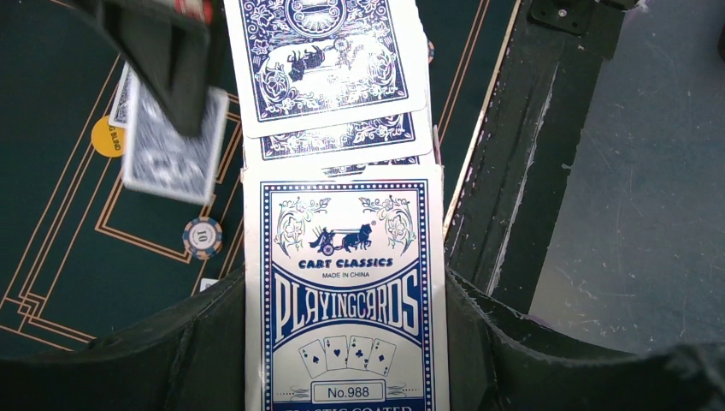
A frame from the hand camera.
Q: What depth does the camera see the spot at x=507, y=231 at in m? Answer in JSON.
A: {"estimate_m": 0.408}
Q: Where in the image can you see a yellow disc? Answer in JSON.
A: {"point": [108, 137]}
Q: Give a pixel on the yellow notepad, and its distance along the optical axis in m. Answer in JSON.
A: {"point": null, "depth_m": null}
Q: Estimate how far from the lens the spot at x=68, y=81 is. (Unit: m) Answer in JSON.
A: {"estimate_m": 0.405}
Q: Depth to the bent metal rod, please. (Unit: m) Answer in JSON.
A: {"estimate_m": null}
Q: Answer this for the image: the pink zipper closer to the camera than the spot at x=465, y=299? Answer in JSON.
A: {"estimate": null}
